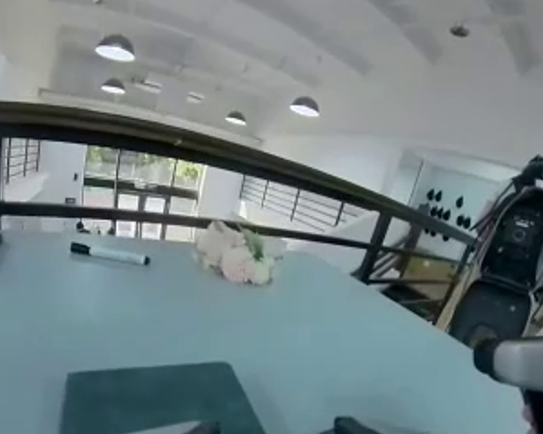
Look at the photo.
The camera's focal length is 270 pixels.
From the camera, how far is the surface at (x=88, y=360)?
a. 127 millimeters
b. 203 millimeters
b
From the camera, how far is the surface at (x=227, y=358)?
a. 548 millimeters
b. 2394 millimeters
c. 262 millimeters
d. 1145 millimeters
c
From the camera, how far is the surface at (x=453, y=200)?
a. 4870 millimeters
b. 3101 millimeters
a
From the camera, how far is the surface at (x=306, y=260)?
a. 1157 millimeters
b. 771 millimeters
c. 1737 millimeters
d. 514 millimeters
b
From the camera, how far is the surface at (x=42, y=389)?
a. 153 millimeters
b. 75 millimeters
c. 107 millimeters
a
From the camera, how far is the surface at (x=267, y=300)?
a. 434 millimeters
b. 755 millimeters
a
